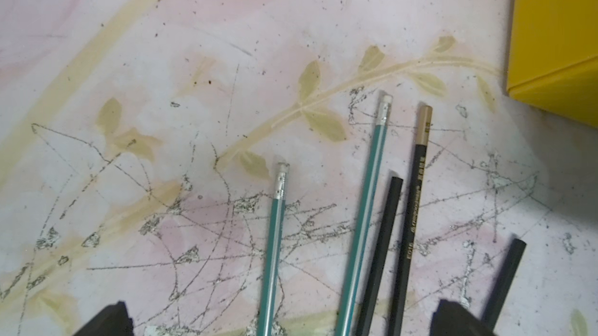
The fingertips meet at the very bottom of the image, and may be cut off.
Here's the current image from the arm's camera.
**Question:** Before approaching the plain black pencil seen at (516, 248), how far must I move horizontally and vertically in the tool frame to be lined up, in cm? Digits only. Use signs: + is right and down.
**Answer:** 15.0, 6.3

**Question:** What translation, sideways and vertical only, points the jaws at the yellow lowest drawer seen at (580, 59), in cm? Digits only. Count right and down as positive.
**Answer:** 16.1, -4.6

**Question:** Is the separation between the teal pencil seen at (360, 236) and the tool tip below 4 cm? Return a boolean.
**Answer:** False

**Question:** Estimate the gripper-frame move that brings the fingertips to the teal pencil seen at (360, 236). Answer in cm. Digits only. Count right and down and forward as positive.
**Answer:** 4.5, 4.3, 8.1

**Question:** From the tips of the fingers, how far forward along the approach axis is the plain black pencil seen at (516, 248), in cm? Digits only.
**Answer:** 9.2

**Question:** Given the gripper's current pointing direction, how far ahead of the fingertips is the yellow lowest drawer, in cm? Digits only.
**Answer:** 11.1

